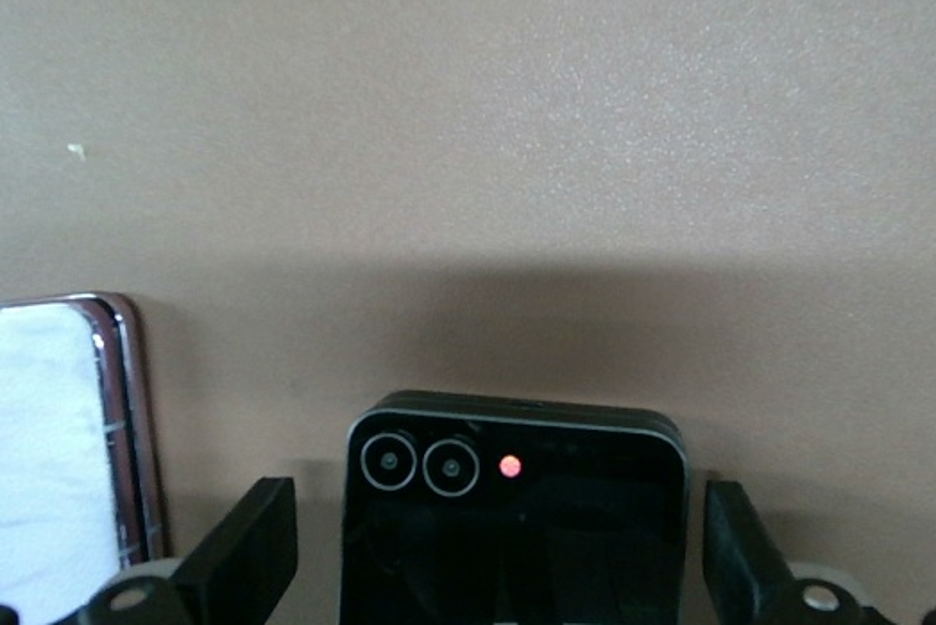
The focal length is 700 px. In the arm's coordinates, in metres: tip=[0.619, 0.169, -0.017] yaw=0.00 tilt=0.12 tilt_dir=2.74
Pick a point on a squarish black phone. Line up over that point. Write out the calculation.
Squarish black phone: pixel (514, 530)
Spot straight below the gripper: (502, 495)
Offset right in the image ≈ 0.006 m
Offset up in the image ≈ 0.002 m
Image right, in the arm's axes = (cos(yaw), sin(yaw)) = (cos(0.00), sin(0.00)) = (1.000, 0.000)
Image up, in the arm's axes = (-sin(yaw), cos(yaw)) = (0.000, 1.000)
Move = offset right × image right + offset up × image up = 0.006 × (1.000, 0.000) + 0.002 × (0.000, 1.000) = (0.006, 0.002) m
New position = tip + move = (0.619, 0.169) + (0.006, 0.002) = (0.625, 0.171) m
Distance to move = √(0.006² + 0.002²) = 0.006 m
Already lined up (within 0.02 m)? 0.006 < 0.02, so yes
